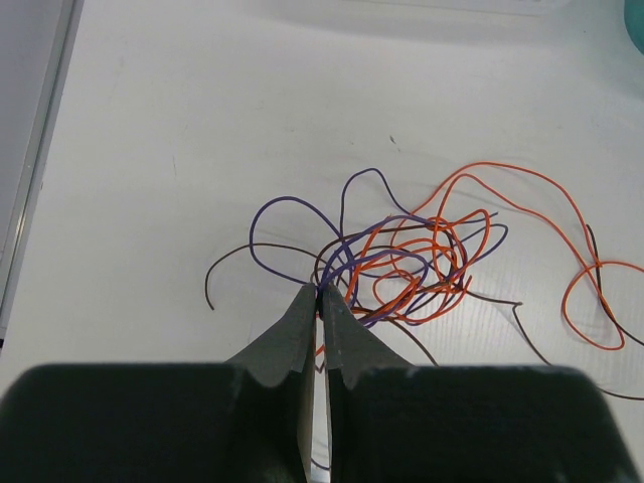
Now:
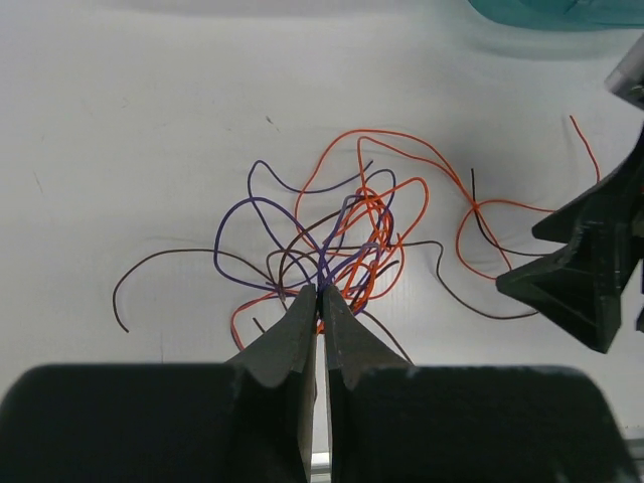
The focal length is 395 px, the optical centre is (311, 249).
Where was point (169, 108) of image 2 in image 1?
[300, 114]
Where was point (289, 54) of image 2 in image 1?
[423, 77]
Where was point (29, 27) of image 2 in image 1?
[196, 30]
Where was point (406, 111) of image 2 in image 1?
[536, 149]
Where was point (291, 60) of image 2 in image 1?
[424, 83]
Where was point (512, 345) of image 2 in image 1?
hidden
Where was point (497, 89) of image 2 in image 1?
out of view
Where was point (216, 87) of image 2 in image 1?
[347, 100]
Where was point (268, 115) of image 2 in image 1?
[392, 134]
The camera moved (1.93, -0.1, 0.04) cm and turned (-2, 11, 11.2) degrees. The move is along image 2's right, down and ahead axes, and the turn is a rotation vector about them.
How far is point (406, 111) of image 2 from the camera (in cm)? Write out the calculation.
Match in image 1: (536, 149)
Lens distortion: too large to triangulate
Depth by eye ≈ 33.5 cm
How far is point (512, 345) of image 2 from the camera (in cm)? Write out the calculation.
Match in image 1: hidden, so can't triangulate
Depth by eye ≈ 33.8 cm
